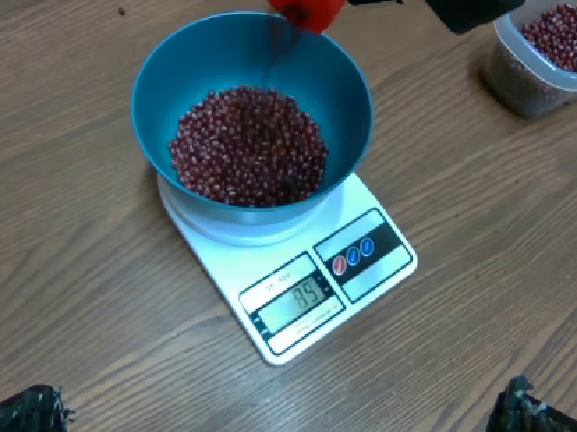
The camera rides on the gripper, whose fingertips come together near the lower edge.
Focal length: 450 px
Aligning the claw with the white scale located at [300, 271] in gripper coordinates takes 0.01 meters right and 0.10 meters down.
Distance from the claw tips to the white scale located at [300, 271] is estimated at 0.26 meters.
